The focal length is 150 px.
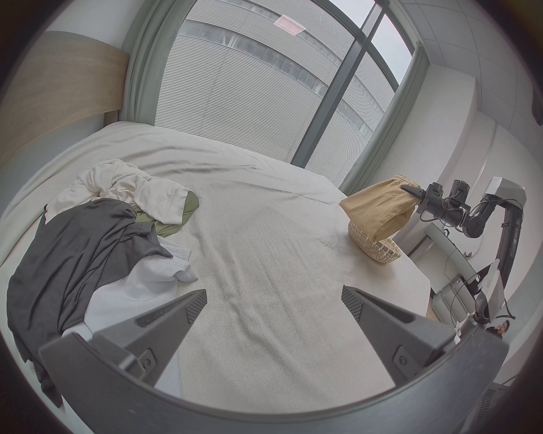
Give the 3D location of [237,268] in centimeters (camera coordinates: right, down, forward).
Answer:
(-6.5, 9.9, 26.8)

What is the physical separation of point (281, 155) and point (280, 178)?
726 mm

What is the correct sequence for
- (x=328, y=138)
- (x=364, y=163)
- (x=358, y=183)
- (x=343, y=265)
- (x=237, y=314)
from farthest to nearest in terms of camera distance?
(x=358, y=183) > (x=364, y=163) > (x=328, y=138) > (x=343, y=265) > (x=237, y=314)

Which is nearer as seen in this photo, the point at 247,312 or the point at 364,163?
the point at 247,312

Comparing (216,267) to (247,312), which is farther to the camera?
(216,267)

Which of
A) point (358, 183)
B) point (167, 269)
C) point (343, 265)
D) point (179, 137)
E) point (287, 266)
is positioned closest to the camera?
point (167, 269)

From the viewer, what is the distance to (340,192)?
1.256 meters

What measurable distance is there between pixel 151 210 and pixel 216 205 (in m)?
0.169

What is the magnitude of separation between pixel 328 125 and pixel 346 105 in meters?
0.301

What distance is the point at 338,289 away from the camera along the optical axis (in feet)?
1.070

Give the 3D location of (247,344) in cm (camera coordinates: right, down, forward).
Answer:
(-3.5, 18.5, 16.9)

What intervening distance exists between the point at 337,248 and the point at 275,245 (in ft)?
0.791

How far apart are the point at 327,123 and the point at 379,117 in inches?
33.30

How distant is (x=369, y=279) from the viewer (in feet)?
1.307

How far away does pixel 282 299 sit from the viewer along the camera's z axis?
255 millimetres

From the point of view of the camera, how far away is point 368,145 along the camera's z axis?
145.0 cm

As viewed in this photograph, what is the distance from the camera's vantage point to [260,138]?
1.202 m

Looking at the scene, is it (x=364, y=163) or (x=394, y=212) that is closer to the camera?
(x=394, y=212)

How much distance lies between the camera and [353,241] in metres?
0.557

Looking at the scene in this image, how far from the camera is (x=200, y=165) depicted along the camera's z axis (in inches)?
20.67

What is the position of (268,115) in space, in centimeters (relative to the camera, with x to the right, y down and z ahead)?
(-2.1, -87.2, 110.2)

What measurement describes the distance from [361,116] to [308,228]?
1.620 meters

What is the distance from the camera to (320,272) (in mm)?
352
